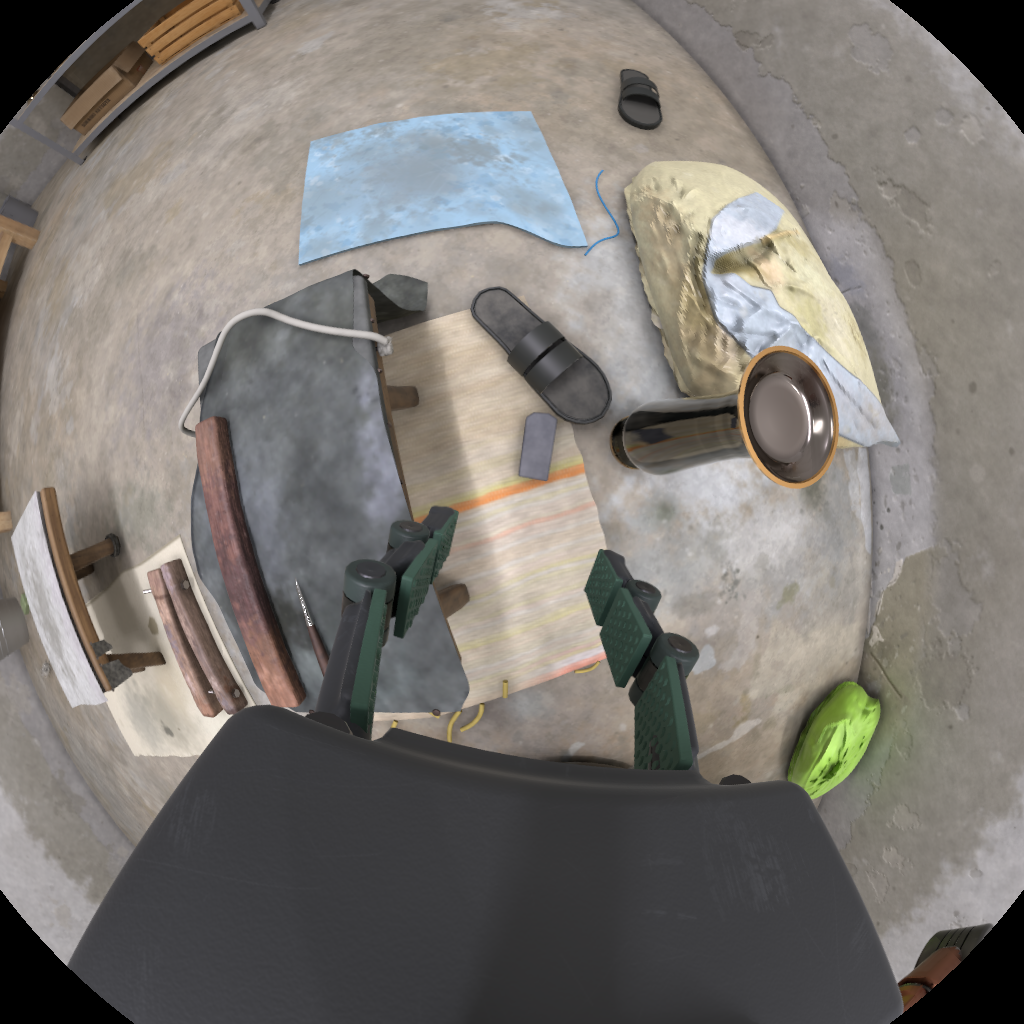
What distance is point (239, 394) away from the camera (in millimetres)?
269

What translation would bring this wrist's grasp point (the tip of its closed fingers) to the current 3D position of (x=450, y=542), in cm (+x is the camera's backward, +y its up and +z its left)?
(-1.2, 1.1, 3.4)

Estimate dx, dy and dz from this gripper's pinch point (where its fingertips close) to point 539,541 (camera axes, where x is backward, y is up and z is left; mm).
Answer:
(-368, -16, -33)

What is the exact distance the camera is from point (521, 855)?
0.029 metres

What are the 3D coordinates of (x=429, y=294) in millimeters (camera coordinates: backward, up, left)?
(-495, 321, 122)

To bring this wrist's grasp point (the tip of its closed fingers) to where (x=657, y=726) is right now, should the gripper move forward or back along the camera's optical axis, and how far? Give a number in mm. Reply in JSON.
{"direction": "back", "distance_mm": 83}

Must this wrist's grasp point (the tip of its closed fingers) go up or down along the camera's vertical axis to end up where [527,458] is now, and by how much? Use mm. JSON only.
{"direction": "up", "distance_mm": 96}

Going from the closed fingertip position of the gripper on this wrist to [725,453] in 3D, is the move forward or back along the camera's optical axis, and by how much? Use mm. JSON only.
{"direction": "forward", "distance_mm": 94}

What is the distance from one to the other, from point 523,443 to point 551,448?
3.8 cm

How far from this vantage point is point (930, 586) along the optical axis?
38.6 centimetres

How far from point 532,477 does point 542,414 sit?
0.085 metres

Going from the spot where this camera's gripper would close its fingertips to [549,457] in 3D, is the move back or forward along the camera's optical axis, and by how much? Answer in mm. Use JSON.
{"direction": "forward", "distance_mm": 334}

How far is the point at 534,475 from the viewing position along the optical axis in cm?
50.5

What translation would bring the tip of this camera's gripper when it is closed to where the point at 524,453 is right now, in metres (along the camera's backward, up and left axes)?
(-0.333, 0.102, -0.011)

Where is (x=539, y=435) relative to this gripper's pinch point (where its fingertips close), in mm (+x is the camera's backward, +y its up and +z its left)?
(-330, 126, -31)

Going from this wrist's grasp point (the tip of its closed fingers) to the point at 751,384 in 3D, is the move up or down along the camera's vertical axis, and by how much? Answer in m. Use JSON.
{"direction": "up", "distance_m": 0.104}

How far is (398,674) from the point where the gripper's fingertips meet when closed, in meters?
0.200

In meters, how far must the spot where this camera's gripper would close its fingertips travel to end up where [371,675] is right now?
0.104

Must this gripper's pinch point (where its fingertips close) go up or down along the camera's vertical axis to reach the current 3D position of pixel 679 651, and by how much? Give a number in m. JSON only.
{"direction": "down", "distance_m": 0.019}

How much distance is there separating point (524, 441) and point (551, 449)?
0.037m
